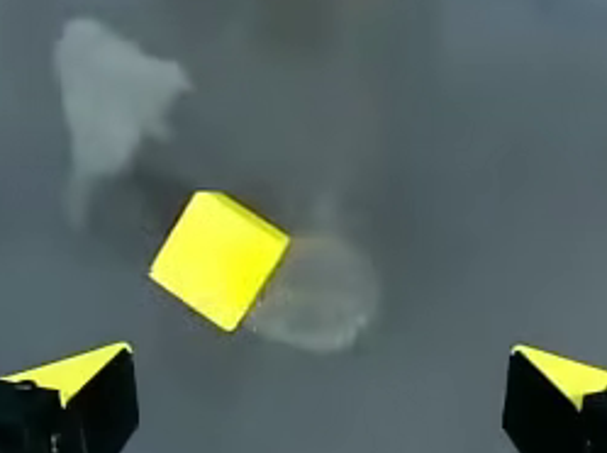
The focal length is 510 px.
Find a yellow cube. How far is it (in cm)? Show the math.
Pixel: (223, 252)
Edges: (188, 304), (248, 209)
Span in pixels = sqrt((248 - 188)**2 + (304 - 209)**2) = 112 px
True span ~ 3.3 cm
Depth = focal length * true span / span in pixels = 510 * 3.3 / 112 = 15.0 cm
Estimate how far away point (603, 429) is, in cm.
7.0
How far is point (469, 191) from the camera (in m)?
0.177
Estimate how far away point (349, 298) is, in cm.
17.3
